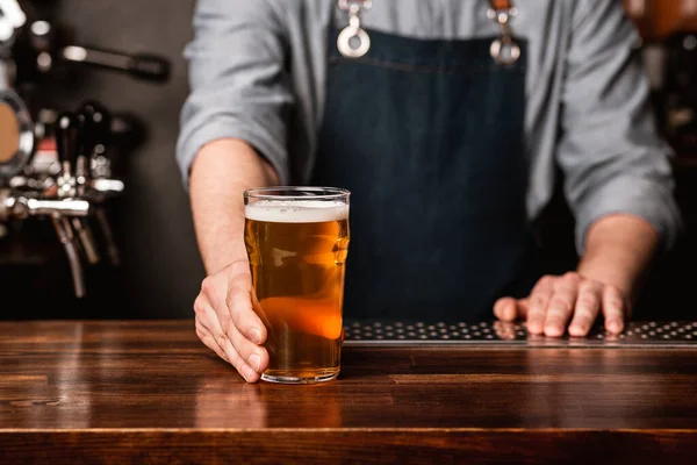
Depth to the glass of beer at pixel (300, 278), please.

about 99 centimeters

Find the depth of the black apron.

about 156 centimeters

Taking 90 centimeters as the threshold, is the beer tap at pixel (67, 193) beyond it from the camera?

yes

Does the spot at pixel (412, 133) sit beyond the 310 centimeters mark from the camera?

no

Estimate the distance from the camera to the spot at pixel (497, 212).

about 159 centimeters

Need depth of the spot at pixel (609, 213) from the camera.

about 147 centimeters

For this image, is the spot at pixel (617, 133) less than 300 centimeters away from the camera?

yes

